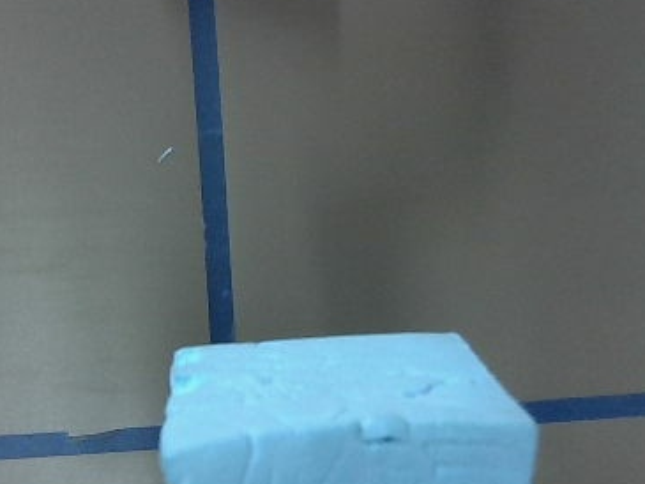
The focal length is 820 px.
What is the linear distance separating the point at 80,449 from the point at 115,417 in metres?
0.020

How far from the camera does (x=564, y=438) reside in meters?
0.357

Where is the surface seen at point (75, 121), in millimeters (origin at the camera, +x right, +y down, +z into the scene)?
(-99, -48, 323)

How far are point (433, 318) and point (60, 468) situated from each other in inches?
6.67

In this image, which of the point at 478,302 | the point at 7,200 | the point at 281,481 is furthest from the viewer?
the point at 478,302

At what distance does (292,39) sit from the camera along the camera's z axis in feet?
1.076

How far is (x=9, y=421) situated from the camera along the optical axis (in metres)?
0.334

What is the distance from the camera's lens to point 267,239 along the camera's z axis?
1.102ft

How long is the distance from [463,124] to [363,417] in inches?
8.50

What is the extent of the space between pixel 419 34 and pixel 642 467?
21.0cm

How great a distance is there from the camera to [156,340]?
1.103 feet

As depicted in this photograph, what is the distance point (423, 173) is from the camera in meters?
0.339

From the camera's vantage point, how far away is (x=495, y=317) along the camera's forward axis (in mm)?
349

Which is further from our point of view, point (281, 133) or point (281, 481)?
point (281, 133)

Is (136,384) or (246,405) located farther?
(136,384)

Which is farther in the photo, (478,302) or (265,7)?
(478,302)

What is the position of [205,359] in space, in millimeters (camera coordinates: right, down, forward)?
(-24, 24, 167)

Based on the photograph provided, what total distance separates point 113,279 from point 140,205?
33 mm

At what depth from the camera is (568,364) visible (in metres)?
0.354

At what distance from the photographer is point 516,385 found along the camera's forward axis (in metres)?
0.353

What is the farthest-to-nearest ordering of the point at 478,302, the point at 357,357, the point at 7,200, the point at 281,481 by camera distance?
the point at 478,302 → the point at 7,200 → the point at 357,357 → the point at 281,481

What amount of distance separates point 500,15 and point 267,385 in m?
0.231

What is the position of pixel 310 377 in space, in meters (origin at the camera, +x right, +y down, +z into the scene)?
(-0.002, 0.027, 0.161)
